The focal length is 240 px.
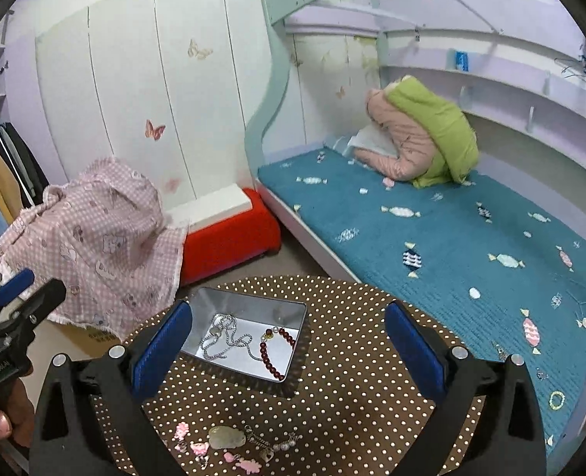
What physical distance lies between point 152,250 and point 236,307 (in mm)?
990

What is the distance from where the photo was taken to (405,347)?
0.286 ft

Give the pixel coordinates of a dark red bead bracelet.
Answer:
(273, 350)

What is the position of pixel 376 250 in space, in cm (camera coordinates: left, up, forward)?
(-28.6, -4.4, 79.1)

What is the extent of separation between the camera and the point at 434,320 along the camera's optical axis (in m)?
0.268

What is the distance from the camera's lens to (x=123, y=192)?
0.862m

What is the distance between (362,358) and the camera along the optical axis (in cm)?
25.3

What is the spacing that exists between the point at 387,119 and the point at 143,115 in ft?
4.332

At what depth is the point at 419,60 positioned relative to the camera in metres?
1.122

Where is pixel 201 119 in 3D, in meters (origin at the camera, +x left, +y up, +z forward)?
(0.517, 0.673, 1.167)

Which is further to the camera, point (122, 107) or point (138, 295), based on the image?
point (122, 107)

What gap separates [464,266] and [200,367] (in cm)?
81.0

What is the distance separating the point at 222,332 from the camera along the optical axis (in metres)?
0.303

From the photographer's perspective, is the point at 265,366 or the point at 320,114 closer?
the point at 265,366

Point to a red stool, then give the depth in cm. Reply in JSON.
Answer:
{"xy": [230, 238], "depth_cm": 124.4}

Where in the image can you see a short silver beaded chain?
(285, 445)

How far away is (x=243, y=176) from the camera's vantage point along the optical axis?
1476mm

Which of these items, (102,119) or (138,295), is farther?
(102,119)

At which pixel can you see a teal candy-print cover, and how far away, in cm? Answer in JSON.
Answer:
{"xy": [461, 235], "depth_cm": 77.2}

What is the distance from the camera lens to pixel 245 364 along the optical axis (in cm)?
26.4

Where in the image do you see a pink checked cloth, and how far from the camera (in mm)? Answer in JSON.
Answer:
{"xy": [93, 238], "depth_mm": 603}

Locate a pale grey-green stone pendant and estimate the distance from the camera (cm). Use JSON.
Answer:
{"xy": [227, 436], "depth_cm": 18.3}

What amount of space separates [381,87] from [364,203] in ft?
3.972
